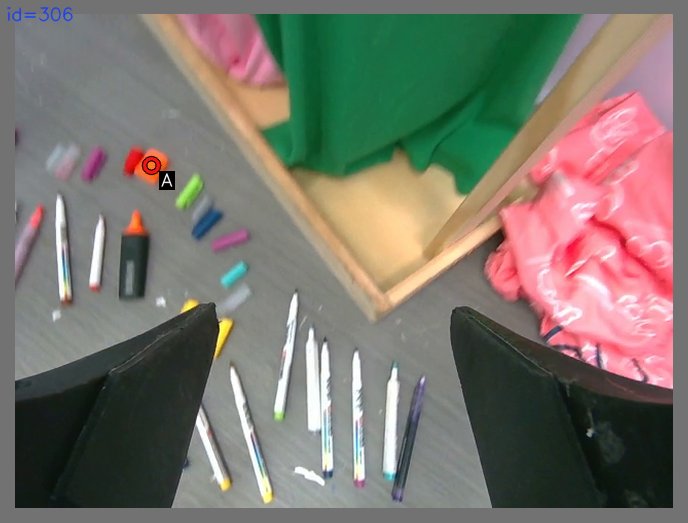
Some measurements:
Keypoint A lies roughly 0.405 meters from the fingertips.
